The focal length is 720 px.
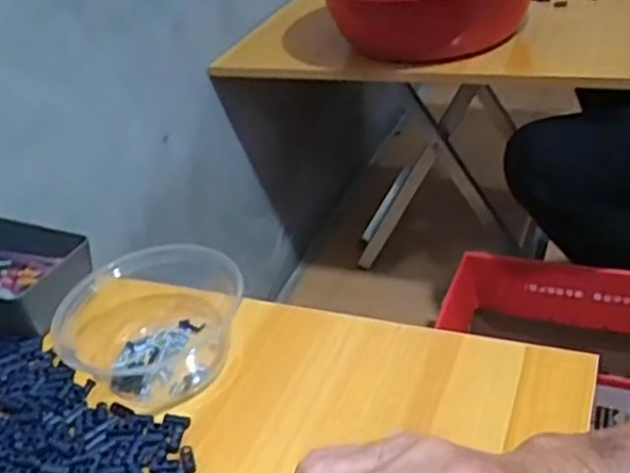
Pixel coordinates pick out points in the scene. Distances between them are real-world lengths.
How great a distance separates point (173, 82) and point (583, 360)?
2.345 ft

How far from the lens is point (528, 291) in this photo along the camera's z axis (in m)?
1.05

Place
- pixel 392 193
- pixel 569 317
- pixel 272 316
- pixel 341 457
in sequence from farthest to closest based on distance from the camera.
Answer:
pixel 392 193 > pixel 569 317 > pixel 272 316 > pixel 341 457

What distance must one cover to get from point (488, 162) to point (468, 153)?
54 mm

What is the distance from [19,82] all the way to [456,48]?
0.55 meters

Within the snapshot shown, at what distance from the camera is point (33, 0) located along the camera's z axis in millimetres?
772

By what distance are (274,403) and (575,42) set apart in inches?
29.22

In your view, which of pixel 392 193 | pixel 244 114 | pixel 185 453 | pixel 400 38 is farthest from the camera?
pixel 392 193

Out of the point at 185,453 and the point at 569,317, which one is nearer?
the point at 185,453

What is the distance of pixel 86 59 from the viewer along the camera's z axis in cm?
86.2

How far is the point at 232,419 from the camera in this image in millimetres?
496

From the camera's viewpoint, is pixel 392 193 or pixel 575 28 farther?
pixel 392 193

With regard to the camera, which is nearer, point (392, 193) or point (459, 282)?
point (459, 282)

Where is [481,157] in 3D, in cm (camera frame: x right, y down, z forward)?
(33.7, -16.1, 144.4)

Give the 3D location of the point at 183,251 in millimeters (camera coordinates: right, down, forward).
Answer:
(-105, 12, 576)

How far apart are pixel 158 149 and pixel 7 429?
1.884ft

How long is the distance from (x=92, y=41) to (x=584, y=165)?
0.64 metres

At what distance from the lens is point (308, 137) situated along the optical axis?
5.042 feet

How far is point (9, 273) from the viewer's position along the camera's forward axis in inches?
25.85

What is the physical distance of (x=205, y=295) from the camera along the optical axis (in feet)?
2.00

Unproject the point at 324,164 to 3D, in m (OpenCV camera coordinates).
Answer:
(0.020, -0.159, 1.577)

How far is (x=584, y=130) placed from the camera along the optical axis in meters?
0.91

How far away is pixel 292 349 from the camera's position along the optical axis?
1.803 feet
